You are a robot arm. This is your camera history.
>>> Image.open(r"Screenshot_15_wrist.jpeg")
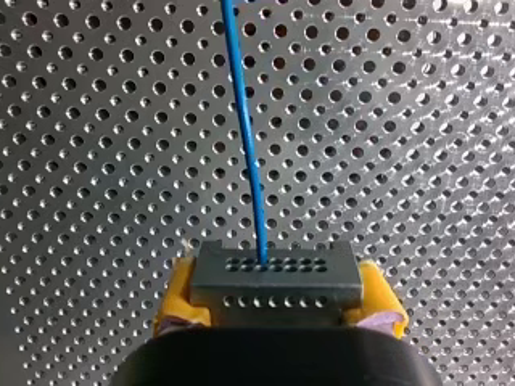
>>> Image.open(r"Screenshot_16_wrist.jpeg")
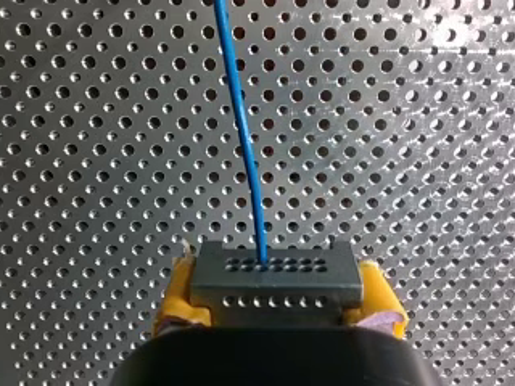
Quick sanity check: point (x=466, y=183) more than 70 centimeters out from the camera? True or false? false
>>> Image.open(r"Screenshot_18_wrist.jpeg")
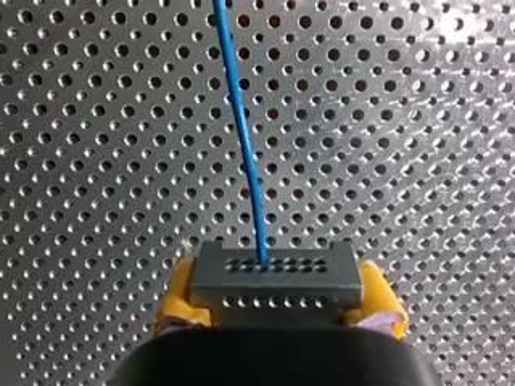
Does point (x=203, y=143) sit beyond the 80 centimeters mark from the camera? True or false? false
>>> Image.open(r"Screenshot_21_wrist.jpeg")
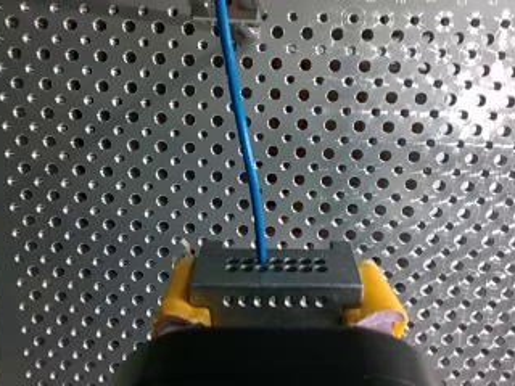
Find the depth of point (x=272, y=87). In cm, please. around 34 centimeters
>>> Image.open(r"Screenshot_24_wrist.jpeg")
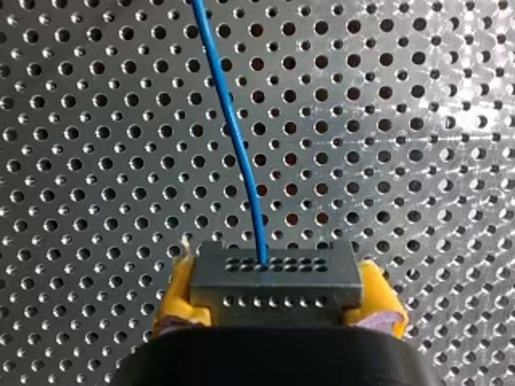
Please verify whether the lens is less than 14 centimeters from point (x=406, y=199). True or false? false
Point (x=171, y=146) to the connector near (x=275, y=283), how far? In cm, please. around 22 centimeters
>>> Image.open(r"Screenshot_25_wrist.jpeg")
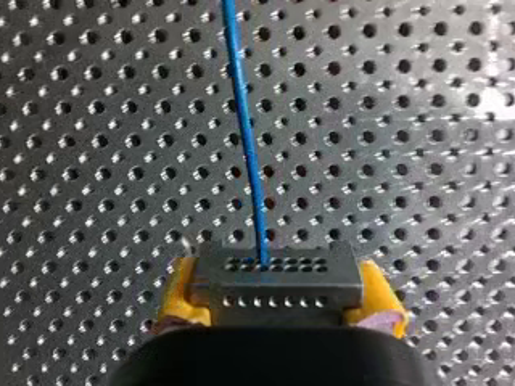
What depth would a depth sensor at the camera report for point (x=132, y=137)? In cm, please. around 30 centimeters
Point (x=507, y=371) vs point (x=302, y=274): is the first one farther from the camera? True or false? true
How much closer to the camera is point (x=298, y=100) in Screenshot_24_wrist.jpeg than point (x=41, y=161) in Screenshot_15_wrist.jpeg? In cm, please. 5 centimeters
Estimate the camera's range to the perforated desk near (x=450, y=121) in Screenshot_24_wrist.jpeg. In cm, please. around 31 centimeters
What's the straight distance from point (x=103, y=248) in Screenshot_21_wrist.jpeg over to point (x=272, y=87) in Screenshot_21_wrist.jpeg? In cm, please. around 17 centimeters
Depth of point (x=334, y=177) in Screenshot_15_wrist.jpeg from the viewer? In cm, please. around 36 centimeters
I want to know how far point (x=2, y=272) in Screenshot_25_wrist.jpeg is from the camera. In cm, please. around 31 centimeters
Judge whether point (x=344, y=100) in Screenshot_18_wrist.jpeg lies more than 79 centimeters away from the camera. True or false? false
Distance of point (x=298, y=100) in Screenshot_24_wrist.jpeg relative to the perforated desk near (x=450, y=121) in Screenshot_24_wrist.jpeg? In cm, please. around 10 centimeters
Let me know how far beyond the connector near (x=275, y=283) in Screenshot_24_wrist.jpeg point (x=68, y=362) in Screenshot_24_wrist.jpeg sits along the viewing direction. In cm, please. around 23 centimeters
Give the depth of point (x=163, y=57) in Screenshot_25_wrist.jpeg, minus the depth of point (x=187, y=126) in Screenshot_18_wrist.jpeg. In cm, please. -6 centimeters
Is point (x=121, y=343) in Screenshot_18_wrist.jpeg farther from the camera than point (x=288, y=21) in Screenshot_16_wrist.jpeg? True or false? true
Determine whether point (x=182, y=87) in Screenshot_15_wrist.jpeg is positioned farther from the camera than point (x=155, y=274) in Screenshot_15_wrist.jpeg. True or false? false
